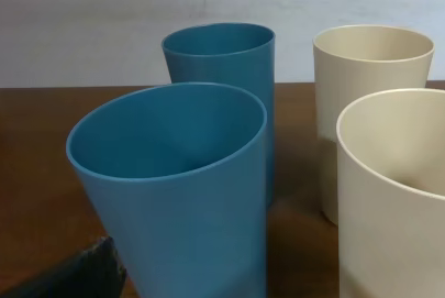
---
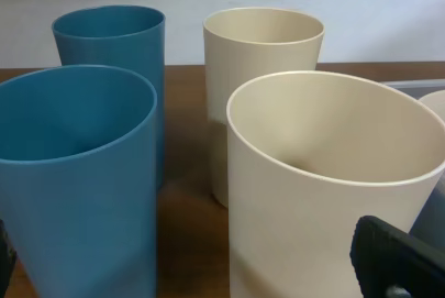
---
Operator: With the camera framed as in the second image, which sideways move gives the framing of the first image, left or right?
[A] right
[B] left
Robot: B
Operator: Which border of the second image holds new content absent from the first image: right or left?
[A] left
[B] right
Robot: B
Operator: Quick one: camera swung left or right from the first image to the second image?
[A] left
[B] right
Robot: B
